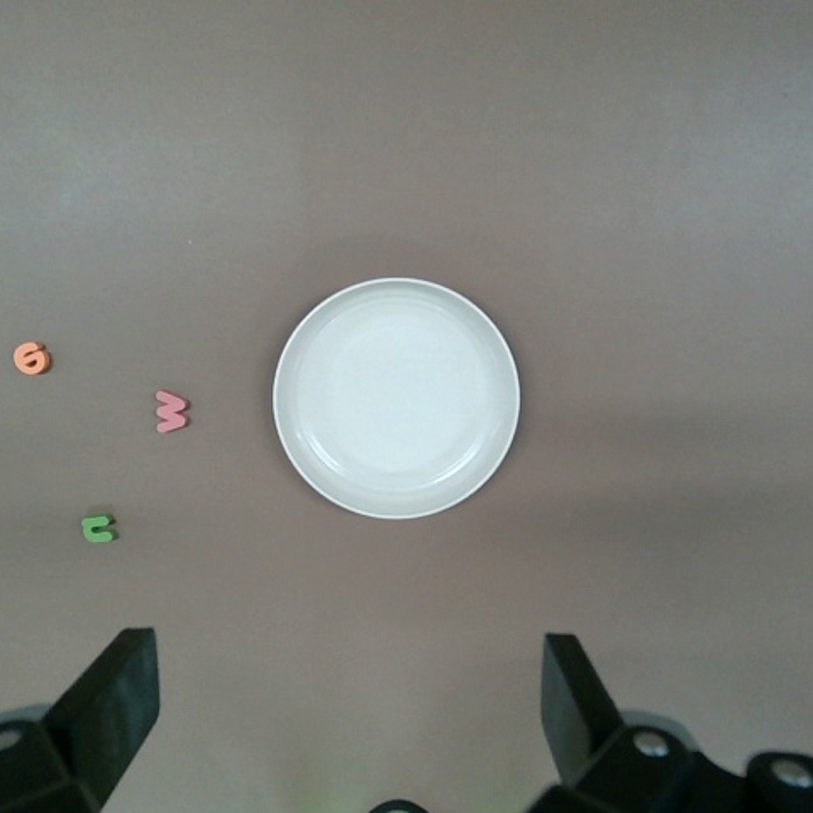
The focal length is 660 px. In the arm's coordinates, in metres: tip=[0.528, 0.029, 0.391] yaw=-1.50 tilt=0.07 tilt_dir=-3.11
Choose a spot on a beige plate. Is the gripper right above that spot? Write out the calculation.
Beige plate: pixel (397, 397)
Where the gripper would land: (382, 394)
Error right in the picture ≈ 0.013 m
Error up in the picture ≈ -0.003 m
Picture right, in the arm's axes = (cos(yaw), sin(yaw)) = (cos(-1.50), sin(-1.50)) = (0.071, -0.997)
Picture up, in the arm's axes = (-sin(yaw), cos(yaw)) = (0.997, 0.071)
Move = error right × picture right + error up × picture up = 0.013 × (0.071, -0.997) + (-0.003) × (0.997, 0.071) = (-0.002, -0.013) m
Target = tip + move = (0.528, 0.029) + (-0.002, -0.013) = (0.526, 0.016) m
Length of the move = √((-0.002)² + (-0.013)²) = 0.013 m
Lined up (within 0.02 m)? 0.013 < 0.02, so yes
